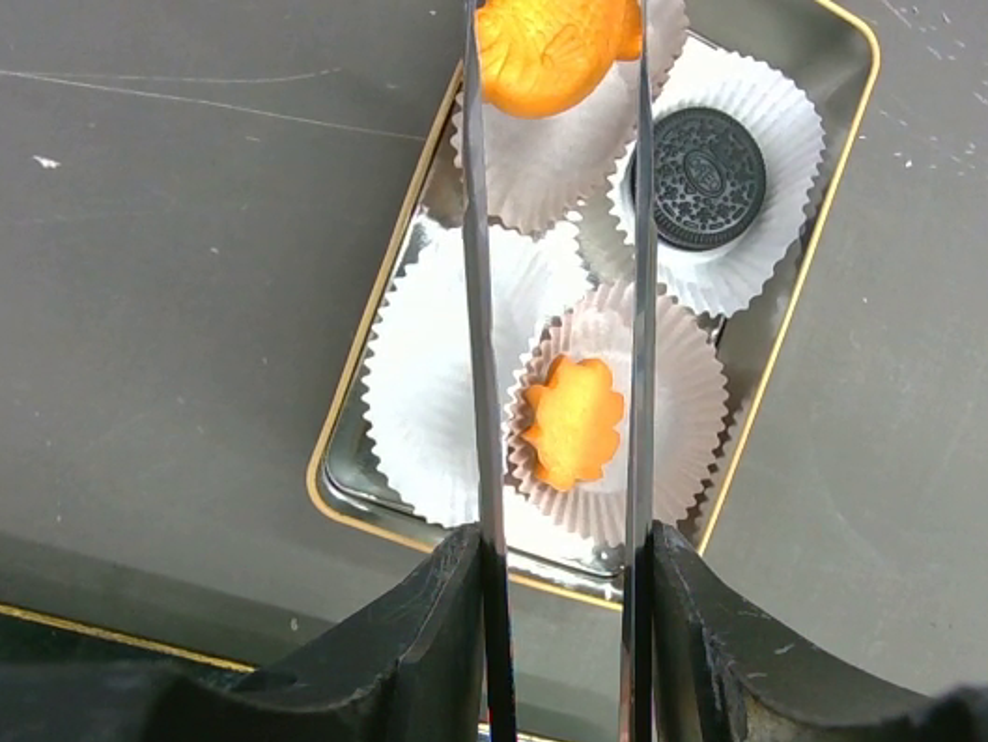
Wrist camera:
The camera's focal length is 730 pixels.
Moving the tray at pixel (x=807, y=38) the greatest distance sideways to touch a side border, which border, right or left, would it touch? left
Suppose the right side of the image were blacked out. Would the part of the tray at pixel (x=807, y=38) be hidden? yes
